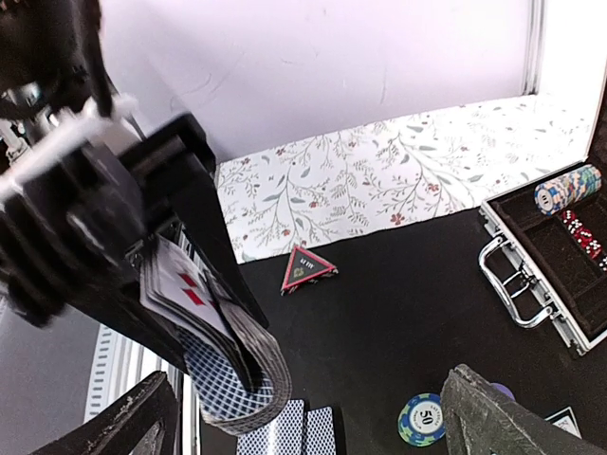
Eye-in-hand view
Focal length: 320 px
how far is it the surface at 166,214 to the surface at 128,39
51.5 centimetres
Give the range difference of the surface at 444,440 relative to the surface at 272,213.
-23.2 centimetres
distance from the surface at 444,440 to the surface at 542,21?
73.1 centimetres
